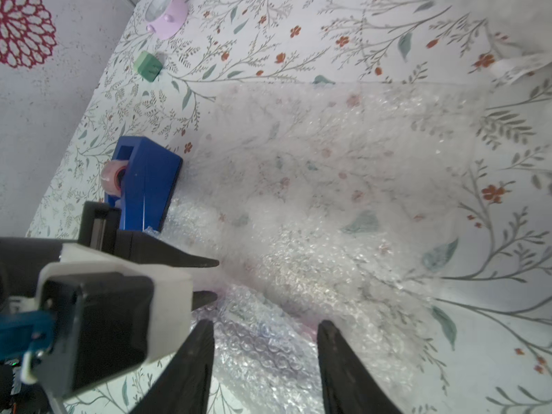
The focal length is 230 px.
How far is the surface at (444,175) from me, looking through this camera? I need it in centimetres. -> Its depth is about 20.1 centimetres.
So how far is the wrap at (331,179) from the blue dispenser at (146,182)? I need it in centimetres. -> I'd say 23.1 centimetres.
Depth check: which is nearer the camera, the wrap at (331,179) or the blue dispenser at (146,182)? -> The wrap is closest.
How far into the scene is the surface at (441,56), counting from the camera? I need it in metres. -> Maybe 0.228 metres.
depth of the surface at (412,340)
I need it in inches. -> I'd say 7.2 inches.
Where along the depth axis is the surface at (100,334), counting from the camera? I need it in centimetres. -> The depth is 8.6 centimetres.
